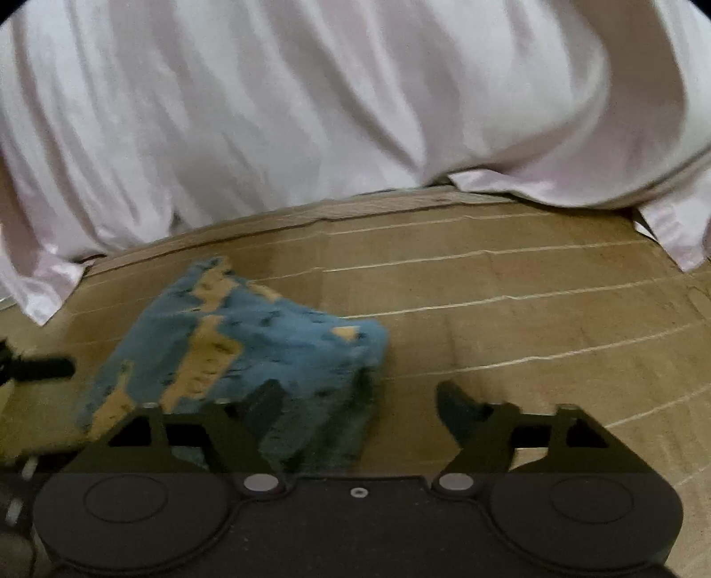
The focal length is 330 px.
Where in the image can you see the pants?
(249, 351)

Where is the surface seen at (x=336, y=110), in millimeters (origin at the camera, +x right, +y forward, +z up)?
(-29, 352, 221)

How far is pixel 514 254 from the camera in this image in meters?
0.292

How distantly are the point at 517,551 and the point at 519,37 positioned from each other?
37.8 cm

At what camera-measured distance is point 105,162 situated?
37.6 cm

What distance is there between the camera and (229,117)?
34.4cm

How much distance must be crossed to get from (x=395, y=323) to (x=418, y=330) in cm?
1.9

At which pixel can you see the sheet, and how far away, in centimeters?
(311, 111), 35.2 centimeters

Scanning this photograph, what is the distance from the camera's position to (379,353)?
0.732 ft

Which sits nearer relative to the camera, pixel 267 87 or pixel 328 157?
pixel 267 87

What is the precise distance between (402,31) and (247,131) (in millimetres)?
221

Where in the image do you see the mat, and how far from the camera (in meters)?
(533, 320), 0.233 meters

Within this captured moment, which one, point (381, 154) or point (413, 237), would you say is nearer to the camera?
point (413, 237)

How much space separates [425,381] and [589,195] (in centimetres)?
27.7

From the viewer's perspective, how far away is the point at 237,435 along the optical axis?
0.074 meters

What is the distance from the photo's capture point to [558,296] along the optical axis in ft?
0.809

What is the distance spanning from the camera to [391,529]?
43 mm

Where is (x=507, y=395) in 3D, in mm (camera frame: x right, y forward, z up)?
(94, 192, -63)

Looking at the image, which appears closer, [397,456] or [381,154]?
[397,456]

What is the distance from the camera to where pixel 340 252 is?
33.4 cm
